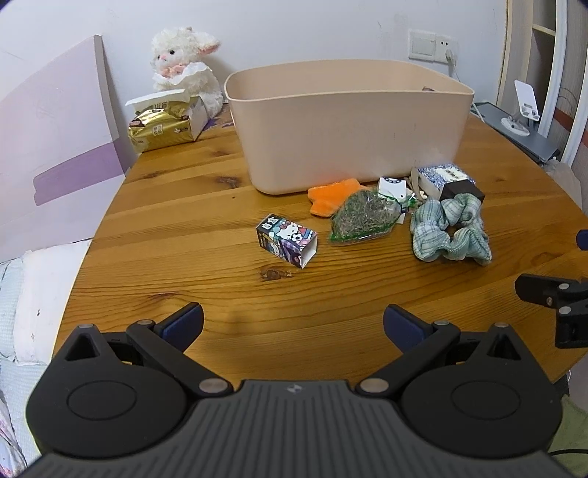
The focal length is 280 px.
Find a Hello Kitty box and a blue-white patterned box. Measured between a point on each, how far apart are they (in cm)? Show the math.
Hello Kitty box: at (287, 241), depth ≈ 22.2 cm
Blue-white patterned box: at (443, 177), depth ≈ 27.2 cm
Difference across the image ≈ 18.8 cm
Depth difference = 27.2 − 22.2 = 5.0 cm
Straight-line distance = √(difference across the image² + depth difference²) = √(18.8² + 5.0²) = 19.5 cm
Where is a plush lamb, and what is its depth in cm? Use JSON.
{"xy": [184, 63], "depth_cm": 43.3}
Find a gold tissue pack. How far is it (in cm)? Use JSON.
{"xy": [165, 125], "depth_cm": 41.4}
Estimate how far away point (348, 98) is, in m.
0.21
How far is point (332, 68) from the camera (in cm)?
35.9
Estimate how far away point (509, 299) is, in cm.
18.2
